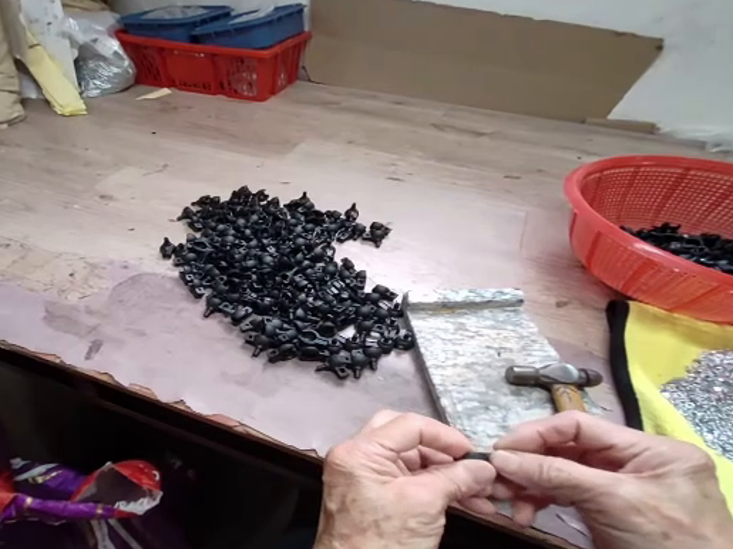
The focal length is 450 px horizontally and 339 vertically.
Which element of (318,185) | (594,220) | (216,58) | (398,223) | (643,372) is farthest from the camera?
(216,58)

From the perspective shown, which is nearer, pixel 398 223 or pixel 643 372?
pixel 643 372

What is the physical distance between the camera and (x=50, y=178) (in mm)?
544

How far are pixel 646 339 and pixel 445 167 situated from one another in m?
0.42

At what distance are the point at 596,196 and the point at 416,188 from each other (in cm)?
20.7

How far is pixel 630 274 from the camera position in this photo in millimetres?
450

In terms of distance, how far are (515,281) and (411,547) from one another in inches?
14.56

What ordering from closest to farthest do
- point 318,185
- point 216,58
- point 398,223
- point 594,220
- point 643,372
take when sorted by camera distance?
1. point 643,372
2. point 594,220
3. point 398,223
4. point 318,185
5. point 216,58

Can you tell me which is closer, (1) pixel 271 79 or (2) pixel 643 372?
(2) pixel 643 372

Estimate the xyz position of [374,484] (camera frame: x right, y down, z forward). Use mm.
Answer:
(4, 127, 198)

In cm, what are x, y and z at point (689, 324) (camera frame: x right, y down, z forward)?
(28.4, 6.4, 46.1)

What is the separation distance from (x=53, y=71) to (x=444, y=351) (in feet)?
2.89

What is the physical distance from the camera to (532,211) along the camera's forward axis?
64.9 centimetres

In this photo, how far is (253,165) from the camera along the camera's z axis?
2.145ft

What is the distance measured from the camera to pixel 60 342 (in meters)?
0.33

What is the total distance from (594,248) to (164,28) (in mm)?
841

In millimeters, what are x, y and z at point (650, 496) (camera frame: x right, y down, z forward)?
(116, 123, 200)

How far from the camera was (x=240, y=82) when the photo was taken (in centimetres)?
85.4

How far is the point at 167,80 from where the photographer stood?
87.1cm

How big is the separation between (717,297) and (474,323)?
0.18 meters

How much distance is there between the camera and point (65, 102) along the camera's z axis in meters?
0.73

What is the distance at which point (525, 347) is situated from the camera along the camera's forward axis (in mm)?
396
